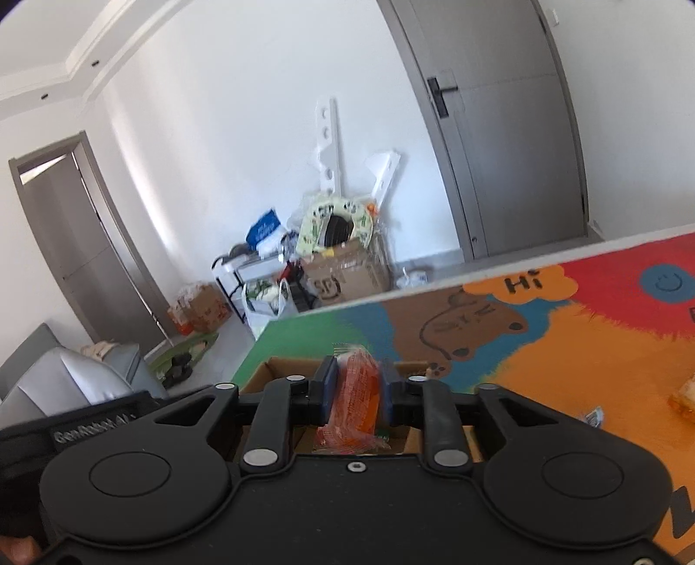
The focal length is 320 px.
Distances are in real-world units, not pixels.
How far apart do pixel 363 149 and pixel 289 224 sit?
23.02 inches

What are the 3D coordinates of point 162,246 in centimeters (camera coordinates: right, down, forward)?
(-166.0, -34.5, 240.5)

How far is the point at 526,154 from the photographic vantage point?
5.018 ft

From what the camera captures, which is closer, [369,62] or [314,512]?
[314,512]

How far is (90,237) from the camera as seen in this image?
1969 millimetres

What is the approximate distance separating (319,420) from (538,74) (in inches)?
76.59

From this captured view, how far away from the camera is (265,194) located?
6.433ft

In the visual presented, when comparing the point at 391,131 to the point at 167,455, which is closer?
the point at 167,455

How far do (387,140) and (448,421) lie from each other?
179.9cm

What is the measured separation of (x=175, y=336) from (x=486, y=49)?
3147mm

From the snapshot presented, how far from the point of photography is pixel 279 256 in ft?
6.031

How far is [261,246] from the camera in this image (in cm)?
200.0

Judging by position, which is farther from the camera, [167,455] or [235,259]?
[235,259]

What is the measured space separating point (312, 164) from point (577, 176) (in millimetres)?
1559

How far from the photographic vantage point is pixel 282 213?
201.0cm

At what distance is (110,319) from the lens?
6.921ft

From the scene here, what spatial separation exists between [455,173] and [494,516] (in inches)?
72.82

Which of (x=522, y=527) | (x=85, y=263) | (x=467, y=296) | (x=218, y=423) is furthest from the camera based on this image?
(x=85, y=263)

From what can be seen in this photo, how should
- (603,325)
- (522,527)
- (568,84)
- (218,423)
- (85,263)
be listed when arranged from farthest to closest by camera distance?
(85,263), (568,84), (603,325), (218,423), (522,527)

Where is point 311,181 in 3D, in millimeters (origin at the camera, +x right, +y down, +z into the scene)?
(-270, -632, 1865)

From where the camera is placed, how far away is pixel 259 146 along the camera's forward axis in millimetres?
1801

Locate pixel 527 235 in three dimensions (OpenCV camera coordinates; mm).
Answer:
(1039, -312, 1771)

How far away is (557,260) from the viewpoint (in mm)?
420
